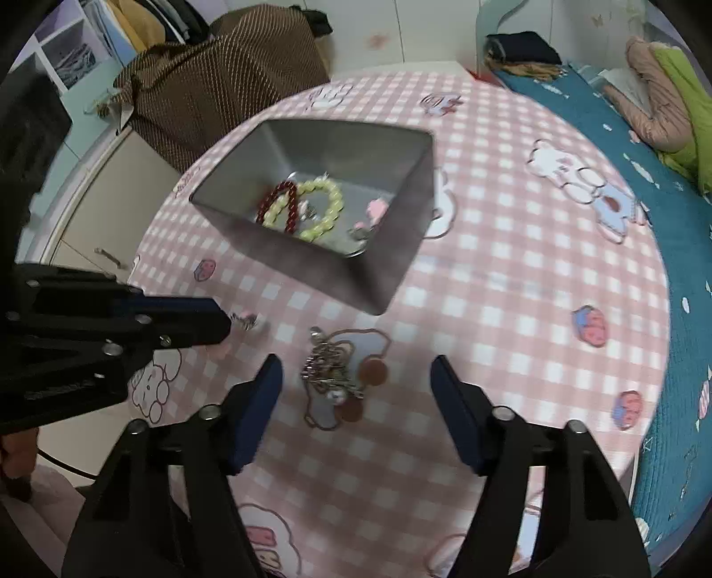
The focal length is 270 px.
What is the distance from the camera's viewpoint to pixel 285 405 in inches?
6.03

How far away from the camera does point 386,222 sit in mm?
116

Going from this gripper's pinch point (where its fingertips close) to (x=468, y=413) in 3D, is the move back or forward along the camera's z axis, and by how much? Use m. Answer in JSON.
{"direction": "back", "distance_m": 0.054}

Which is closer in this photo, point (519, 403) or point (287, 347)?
point (519, 403)

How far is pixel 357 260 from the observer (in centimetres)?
11.1

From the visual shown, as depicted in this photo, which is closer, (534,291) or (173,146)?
(534,291)

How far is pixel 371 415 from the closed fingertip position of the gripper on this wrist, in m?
0.036

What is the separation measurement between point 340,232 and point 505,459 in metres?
0.174

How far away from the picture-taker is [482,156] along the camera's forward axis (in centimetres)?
20.3

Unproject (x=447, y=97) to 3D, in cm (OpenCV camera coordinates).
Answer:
(10.8, -22.8, 25.5)

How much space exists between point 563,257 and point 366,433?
0.564 feet

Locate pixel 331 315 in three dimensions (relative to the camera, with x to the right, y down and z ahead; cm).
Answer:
(-1.5, 1.6, 17.2)

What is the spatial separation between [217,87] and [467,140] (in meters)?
0.652

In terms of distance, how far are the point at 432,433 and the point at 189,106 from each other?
0.881 m

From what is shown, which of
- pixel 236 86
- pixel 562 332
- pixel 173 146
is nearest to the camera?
pixel 562 332

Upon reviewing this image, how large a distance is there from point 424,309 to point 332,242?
0.081 metres

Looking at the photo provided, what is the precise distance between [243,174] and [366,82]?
0.253 meters

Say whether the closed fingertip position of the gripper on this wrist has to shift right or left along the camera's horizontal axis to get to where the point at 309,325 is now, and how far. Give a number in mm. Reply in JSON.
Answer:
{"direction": "left", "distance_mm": 30}

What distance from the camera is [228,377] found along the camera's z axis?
0.555ft

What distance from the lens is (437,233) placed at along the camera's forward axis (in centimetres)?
18.0

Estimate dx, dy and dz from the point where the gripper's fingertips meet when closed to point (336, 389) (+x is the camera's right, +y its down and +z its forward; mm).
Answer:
(-12, 21, 22)

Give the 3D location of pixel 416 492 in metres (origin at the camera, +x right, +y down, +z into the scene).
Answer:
(0.033, 0.110, 0.116)

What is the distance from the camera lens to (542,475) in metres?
0.100

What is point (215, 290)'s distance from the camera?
20.4 cm

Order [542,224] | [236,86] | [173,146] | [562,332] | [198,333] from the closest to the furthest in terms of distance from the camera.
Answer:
1. [198,333]
2. [562,332]
3. [542,224]
4. [236,86]
5. [173,146]

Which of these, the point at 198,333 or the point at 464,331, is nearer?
the point at 198,333

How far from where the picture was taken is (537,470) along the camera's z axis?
0.336 ft
